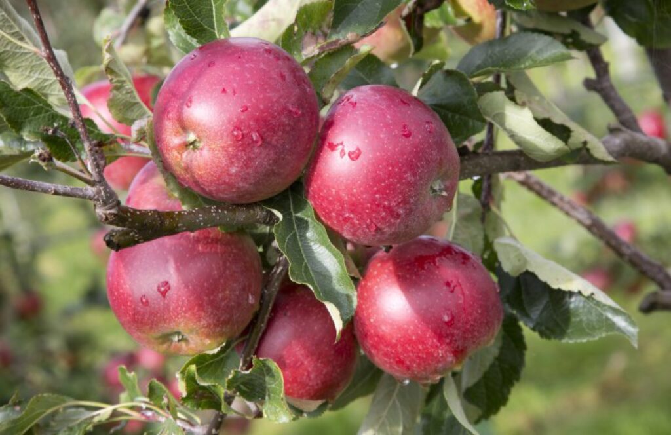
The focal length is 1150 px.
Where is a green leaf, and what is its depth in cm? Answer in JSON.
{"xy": [313, 255], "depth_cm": 52.4}
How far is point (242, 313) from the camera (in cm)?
56.6
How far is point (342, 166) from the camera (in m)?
0.524
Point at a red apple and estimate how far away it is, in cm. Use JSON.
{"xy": [183, 281], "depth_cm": 55.7}
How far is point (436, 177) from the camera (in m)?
0.535
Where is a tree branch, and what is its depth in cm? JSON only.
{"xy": [179, 221], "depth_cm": 50.4}
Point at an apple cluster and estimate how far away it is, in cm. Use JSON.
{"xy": [350, 192], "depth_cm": 52.2}
